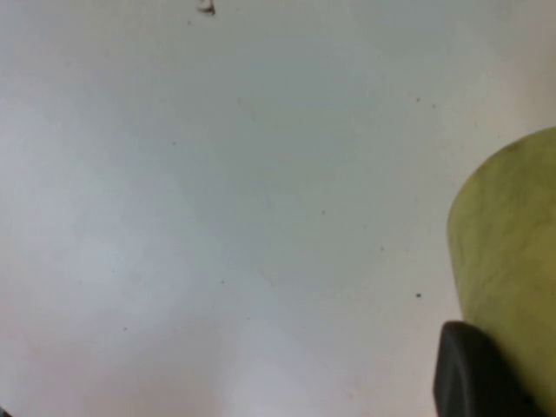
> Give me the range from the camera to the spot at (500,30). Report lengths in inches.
7.1 inches
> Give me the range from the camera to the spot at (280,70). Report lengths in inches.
7.3 inches
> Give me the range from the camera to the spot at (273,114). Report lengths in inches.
7.6 inches
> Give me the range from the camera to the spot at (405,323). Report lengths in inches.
9.3 inches
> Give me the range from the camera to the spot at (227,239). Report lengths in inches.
8.6 inches
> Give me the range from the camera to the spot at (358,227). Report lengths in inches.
8.4 inches
